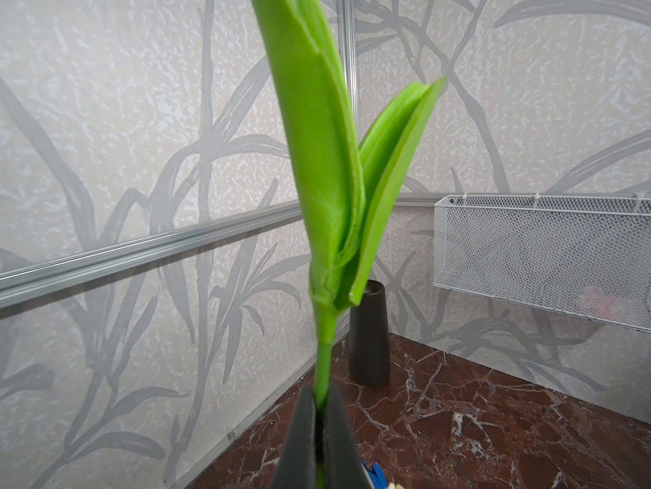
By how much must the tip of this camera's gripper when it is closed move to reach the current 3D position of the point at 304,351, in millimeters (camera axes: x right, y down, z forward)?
(-56, 217, 640)

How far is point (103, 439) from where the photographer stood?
1.300 ft

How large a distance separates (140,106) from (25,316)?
0.288 m

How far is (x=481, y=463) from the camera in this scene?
46.0 centimetres

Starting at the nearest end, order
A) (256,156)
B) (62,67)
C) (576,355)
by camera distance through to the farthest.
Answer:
(62,67)
(256,156)
(576,355)

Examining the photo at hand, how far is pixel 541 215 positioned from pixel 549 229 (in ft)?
0.098

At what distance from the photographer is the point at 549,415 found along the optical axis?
53.1 cm

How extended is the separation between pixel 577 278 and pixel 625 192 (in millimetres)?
159

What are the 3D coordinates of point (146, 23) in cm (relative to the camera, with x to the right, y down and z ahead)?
(-25.3, -29.1, 38.1)

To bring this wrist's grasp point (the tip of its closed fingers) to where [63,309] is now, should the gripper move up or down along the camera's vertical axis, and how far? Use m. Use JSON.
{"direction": "down", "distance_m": 0.027}

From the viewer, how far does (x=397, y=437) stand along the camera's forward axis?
51.2 centimetres

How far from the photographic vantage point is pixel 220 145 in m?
0.490

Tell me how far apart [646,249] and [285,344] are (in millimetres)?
710

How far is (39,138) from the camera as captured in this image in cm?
31.3

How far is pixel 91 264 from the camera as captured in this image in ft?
1.106

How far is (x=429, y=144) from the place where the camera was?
666mm

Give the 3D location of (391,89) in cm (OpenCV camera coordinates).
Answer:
(16.4, -36.4, 68.8)

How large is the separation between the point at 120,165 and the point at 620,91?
79.6 centimetres

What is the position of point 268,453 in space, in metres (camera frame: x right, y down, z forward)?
(-0.105, 0.358, 0.501)

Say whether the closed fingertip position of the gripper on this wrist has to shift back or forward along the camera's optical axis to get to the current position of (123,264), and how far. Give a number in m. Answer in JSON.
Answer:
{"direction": "forward", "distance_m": 0.265}

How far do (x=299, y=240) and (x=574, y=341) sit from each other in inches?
25.01

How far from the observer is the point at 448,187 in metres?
0.664

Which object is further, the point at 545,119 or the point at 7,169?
the point at 545,119

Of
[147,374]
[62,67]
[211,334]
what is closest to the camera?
[62,67]

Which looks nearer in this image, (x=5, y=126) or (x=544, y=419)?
(x=5, y=126)

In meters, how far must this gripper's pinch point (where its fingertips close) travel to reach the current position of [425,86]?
0.100
